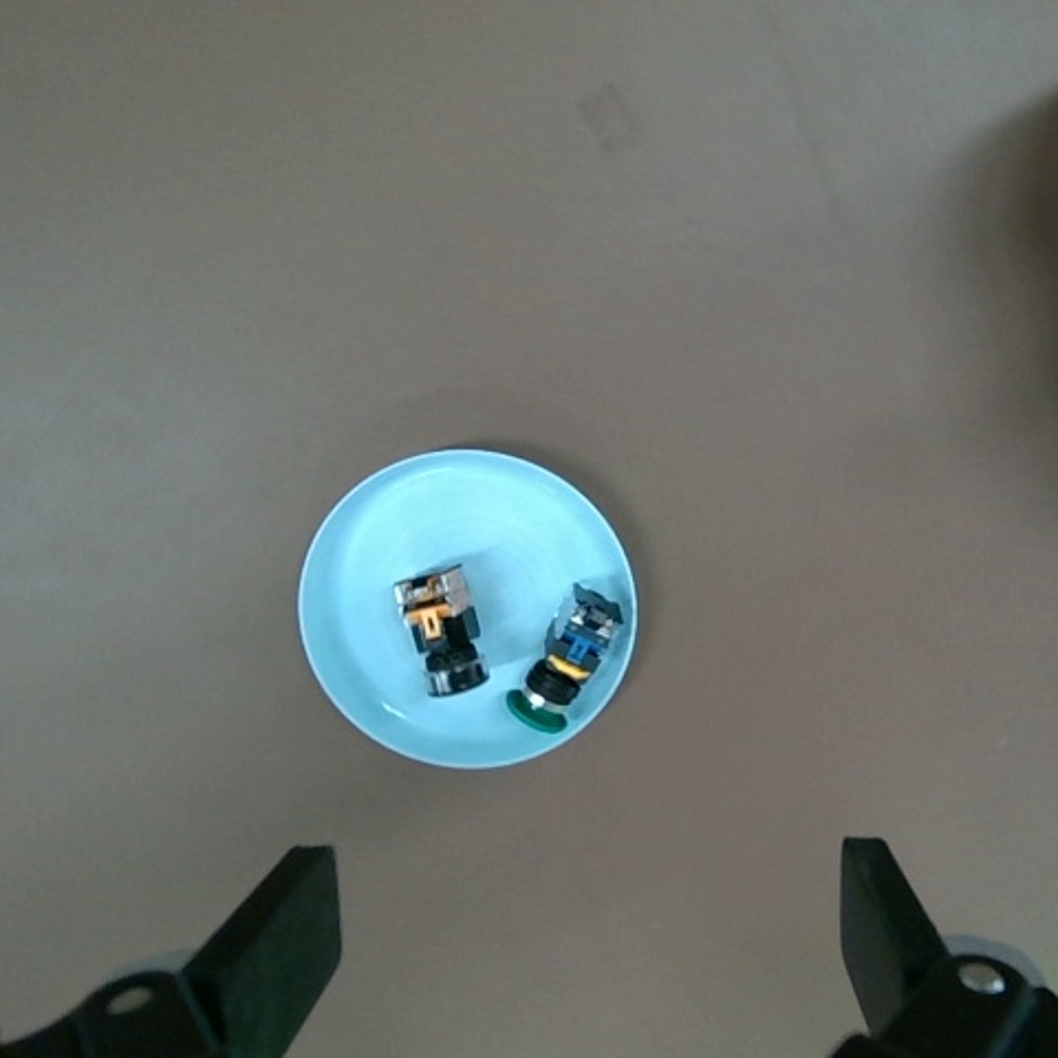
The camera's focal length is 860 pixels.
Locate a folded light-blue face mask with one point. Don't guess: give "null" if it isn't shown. null
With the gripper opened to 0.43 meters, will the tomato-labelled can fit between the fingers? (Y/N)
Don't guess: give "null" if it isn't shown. null
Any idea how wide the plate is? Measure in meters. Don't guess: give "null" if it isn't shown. 0.19 meters.
